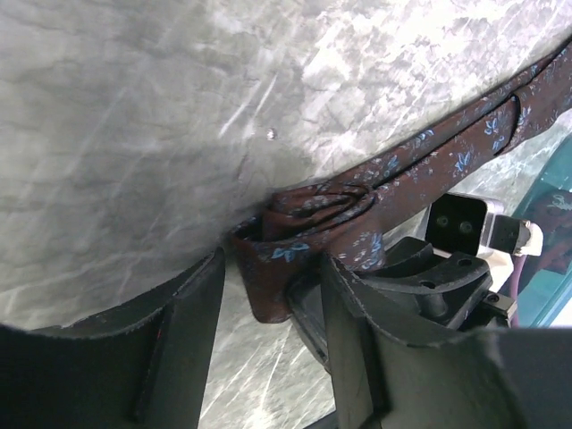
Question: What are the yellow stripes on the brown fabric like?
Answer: The brown fabric has no yellow stripes; it is patterned with small blue flowers or leaves.

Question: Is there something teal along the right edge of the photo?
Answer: Yes, there is.

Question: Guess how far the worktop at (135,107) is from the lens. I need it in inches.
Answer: The worktop at (135,107) sits 4.0 in from the camera.

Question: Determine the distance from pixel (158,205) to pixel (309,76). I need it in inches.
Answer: Measured point to point, pixel (158,205) and pixel (309,76) are 3.0 in apart.

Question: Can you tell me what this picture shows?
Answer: A dark brown strip of fabric with a blue floral pattern lies partly folded on a mottled grey metallic surface, with black gripper fingers in front of it and part of a teal container at the right.

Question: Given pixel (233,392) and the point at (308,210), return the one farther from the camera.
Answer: In this photo, of pixel (233,392) and the point at (308,210), the more distant one is pixel (233,392).

